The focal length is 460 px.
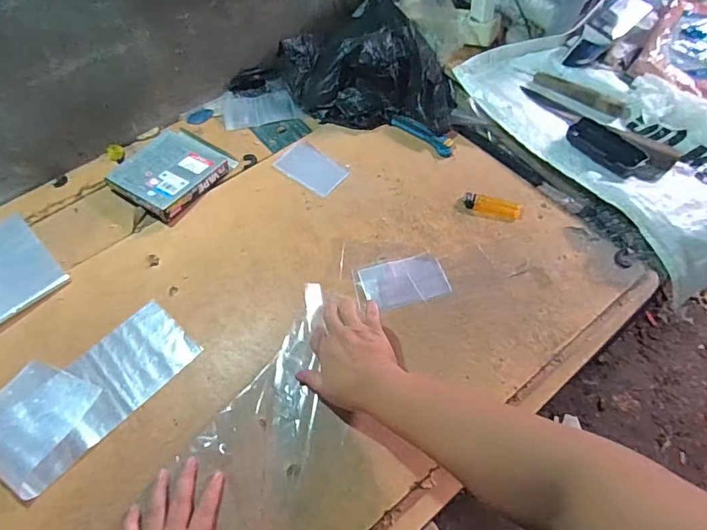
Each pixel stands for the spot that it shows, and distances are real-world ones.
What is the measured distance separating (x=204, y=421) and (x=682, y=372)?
1.45 metres

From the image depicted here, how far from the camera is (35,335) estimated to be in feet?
1.95

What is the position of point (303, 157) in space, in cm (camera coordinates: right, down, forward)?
(-8.4, -17.9, 75.1)

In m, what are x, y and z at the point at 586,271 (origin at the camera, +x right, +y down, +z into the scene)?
(0.307, 0.007, 0.626)

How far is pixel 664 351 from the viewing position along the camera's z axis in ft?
4.75

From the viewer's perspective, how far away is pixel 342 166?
0.74 m

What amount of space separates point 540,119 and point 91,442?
76.4 cm

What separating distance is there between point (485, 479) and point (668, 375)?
4.343 feet

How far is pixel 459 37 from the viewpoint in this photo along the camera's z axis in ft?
2.61

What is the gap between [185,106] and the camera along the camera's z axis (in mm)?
809

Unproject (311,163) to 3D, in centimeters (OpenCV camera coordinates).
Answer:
(-7.0, -16.7, 74.2)

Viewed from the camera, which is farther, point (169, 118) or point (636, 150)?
point (169, 118)

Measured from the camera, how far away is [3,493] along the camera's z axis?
1.599 ft

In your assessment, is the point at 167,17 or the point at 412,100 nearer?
the point at 167,17

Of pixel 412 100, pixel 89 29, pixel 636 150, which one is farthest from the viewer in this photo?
pixel 412 100

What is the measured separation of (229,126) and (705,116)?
74.5 cm

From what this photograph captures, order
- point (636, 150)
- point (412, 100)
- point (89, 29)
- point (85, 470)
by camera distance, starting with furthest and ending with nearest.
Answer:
point (412, 100)
point (636, 150)
point (89, 29)
point (85, 470)

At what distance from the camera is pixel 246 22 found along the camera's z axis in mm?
756

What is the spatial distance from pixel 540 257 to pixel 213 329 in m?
0.45

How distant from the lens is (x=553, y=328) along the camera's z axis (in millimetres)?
589

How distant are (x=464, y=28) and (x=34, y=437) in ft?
2.86

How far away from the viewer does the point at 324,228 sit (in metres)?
0.68

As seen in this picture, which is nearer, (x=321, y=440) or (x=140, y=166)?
(x=321, y=440)
